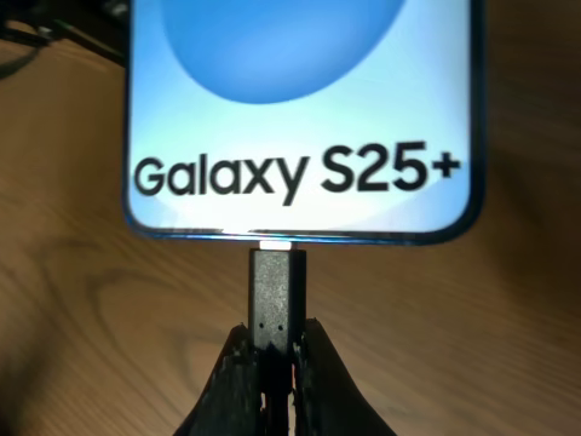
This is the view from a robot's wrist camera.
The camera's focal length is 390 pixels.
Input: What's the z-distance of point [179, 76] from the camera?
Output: Roughly 82 mm.
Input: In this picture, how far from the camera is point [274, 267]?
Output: Its depth is about 82 mm.
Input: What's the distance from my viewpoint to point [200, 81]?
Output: I'd say 81 mm.
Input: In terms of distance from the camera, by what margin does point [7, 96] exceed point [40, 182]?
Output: 78 mm more distance.
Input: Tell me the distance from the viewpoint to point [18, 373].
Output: That's 350 mm.
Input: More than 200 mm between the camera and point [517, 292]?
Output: Yes
